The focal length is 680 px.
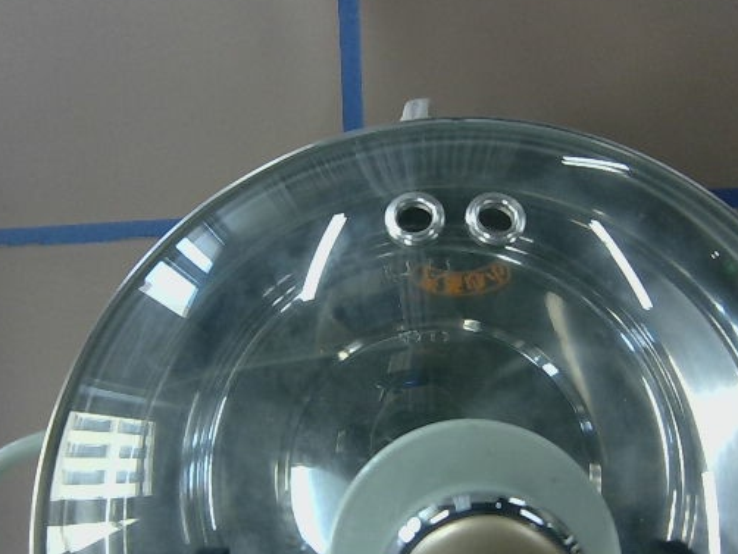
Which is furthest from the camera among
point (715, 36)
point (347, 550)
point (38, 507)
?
point (715, 36)

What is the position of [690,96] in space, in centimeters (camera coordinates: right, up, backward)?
(15.9, 9.0, -33.5)

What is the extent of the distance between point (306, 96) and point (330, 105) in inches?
0.50

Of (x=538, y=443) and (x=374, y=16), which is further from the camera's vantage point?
(x=374, y=16)

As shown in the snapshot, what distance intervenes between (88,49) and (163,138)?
0.202ft

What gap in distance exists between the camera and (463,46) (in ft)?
1.127

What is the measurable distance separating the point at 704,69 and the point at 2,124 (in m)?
0.354

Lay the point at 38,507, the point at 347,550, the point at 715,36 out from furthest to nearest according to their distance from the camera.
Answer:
the point at 715,36 → the point at 38,507 → the point at 347,550

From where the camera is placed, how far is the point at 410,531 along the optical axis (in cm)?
14.1

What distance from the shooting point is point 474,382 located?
0.747ft

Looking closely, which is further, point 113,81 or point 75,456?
point 113,81

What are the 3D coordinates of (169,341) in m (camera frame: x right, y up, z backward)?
(-0.060, -0.020, -0.206)

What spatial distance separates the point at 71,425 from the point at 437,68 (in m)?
0.241

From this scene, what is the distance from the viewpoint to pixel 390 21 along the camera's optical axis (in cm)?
34.7

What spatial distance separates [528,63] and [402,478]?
253 millimetres

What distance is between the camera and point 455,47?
13.53 inches

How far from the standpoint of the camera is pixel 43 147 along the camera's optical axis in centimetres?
35.1

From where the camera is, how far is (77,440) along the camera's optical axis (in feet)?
0.634

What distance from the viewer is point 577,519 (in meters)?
0.145

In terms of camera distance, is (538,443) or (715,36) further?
(715,36)

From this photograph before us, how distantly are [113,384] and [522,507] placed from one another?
12.2cm

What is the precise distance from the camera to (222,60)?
0.350m

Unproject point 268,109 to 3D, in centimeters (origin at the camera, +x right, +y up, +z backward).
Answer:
(-5.0, 8.4, -34.6)
